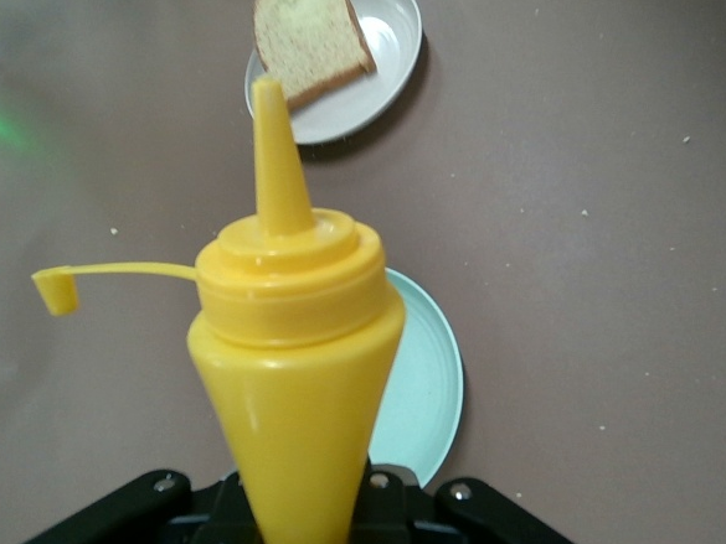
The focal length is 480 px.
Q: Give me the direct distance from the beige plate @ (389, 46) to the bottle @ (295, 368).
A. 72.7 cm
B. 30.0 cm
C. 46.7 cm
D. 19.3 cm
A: C
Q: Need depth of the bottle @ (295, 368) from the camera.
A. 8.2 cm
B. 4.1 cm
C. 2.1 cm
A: A
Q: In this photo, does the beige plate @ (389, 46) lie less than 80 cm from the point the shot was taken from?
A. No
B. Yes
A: B
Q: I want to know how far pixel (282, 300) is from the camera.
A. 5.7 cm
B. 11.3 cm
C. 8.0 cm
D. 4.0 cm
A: C
